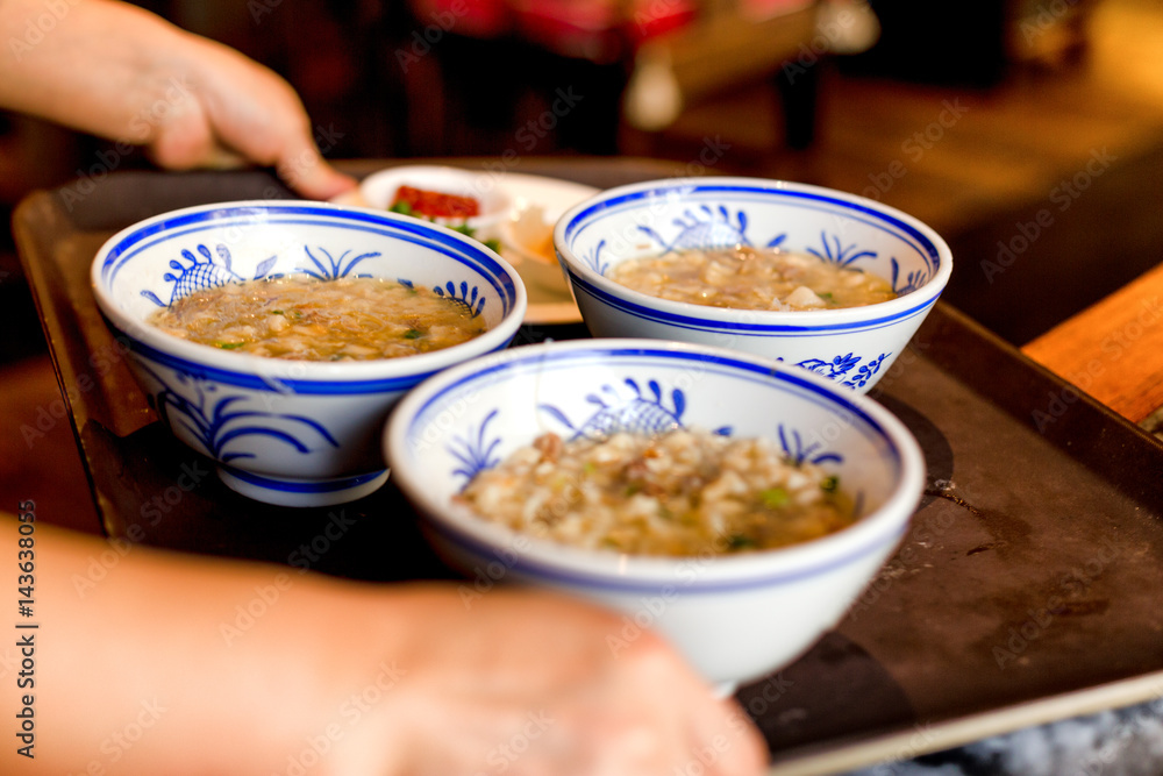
> Which of these is closer to the viewer: the bowl foot ring at (301, 488) or the bowl rim at (653, 566)?
[A] the bowl rim [B] the bowl foot ring
A
> What is the Euclidean distance between the bowl foot ring at (301, 488) and the bowl rim at (653, 566)?
[A] 9.8 cm [B] 15.4 cm
B
> Is distance camera to the surface at (162, 648) smaller than 50 cm?
[A] Yes [B] No
A
> What distance is there between the surface at (1112, 664) and the surface at (670, 219)?
[A] 49.3 cm [B] 25.7 cm
B
> From the camera, how far is the surface at (670, 219)?
[A] 25.9 cm [B] 92.4 cm [C] 60.5 cm [D] 39.6 cm
C
